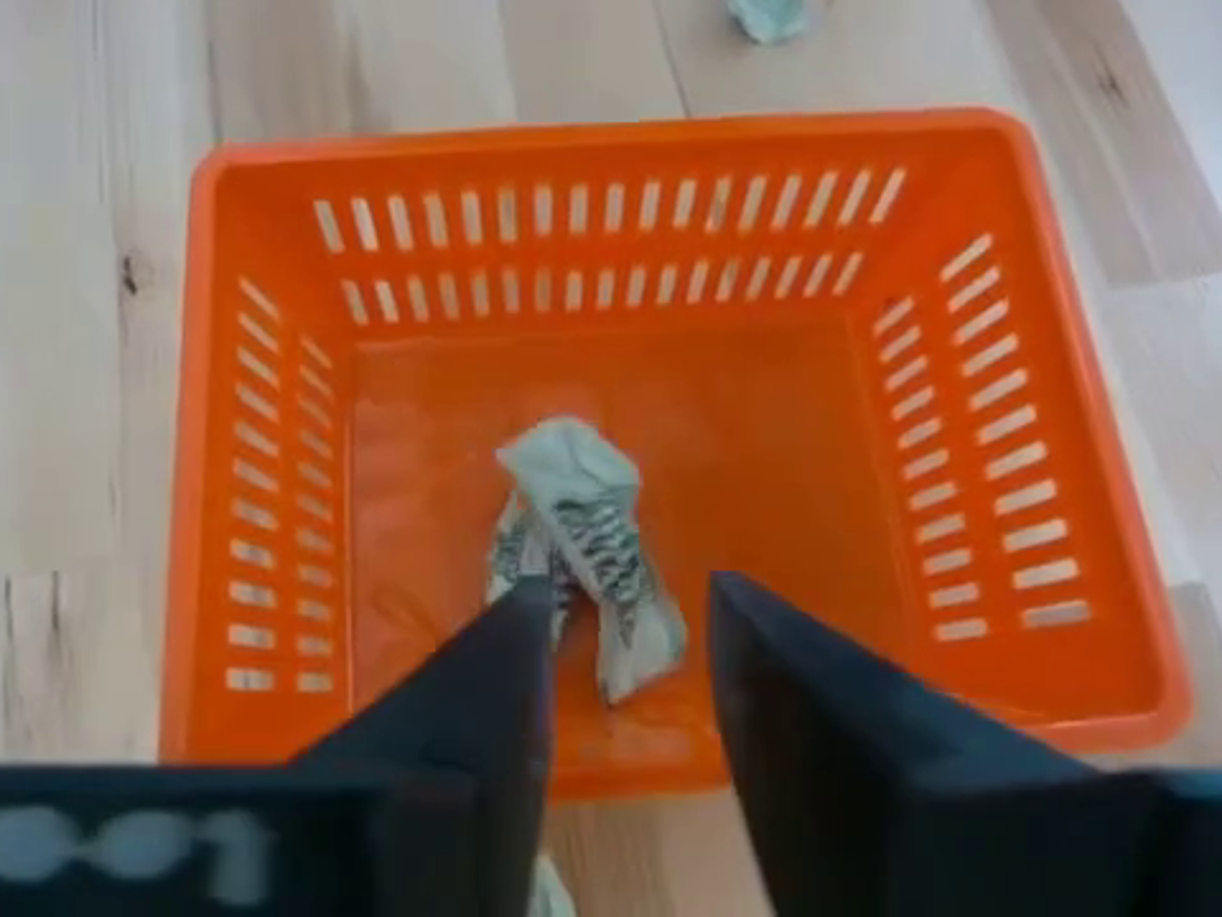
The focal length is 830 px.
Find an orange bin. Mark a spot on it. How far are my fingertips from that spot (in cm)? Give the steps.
Where the fingertips would meet: at (639, 611), depth ≈ 11.0 cm
Orange bin: at (757, 289), depth ≈ 19.0 cm
Forward = object depth - fingertip depth = 19.0 - 11.0 = 8.0 cm
Right of the fingertips ≈ 3.5 cm
Down from the fingertips ≈ -6.0 cm
Total distance = sqrt(forward^2 + right^2 + down^2) = sqrt(8.0^2 + 3.5^2 + (-6.0)^2) = 10.6 cm
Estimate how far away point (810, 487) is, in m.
0.188
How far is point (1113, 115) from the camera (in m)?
0.224
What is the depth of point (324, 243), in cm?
16.5
